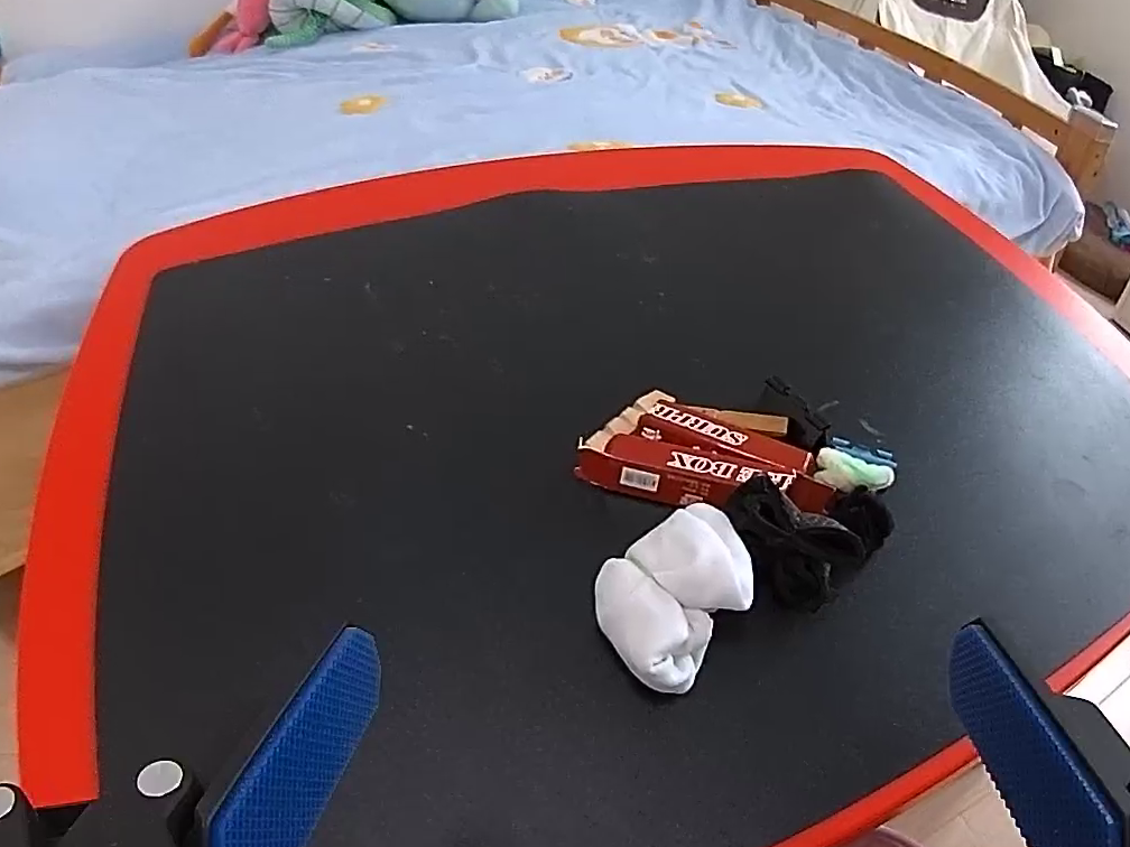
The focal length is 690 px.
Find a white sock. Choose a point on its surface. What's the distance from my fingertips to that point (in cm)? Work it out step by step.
Where the fingertips would meet: at (662, 618), depth: about 13.1 cm
White sock: at (696, 558), depth: about 23.7 cm
Forward = object depth - fingertip depth = 23.7 - 13.1 = 10.6 cm
Right of the fingertips: about 1.2 cm
Down from the fingertips: about 0.7 cm
Straight-line distance = sqrt(forward^2 + right^2 + down^2) = sqrt(10.6^2 + 1.2^2 + 0.7^2) = 10.7 cm
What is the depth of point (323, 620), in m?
0.237
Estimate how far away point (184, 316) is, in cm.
35.0
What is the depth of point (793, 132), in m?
0.831
